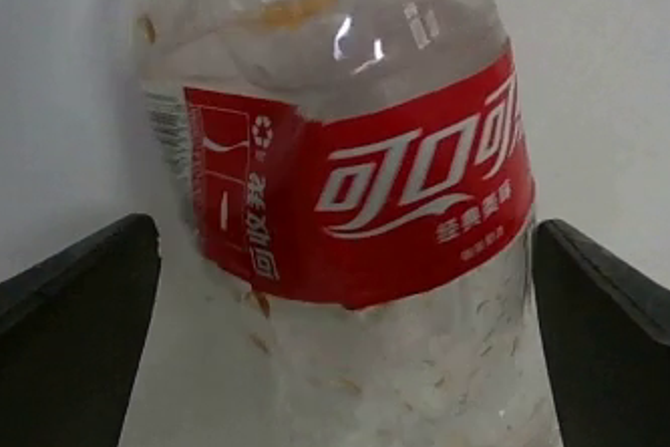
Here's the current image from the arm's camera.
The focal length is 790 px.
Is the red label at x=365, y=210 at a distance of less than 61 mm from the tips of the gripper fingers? Yes.
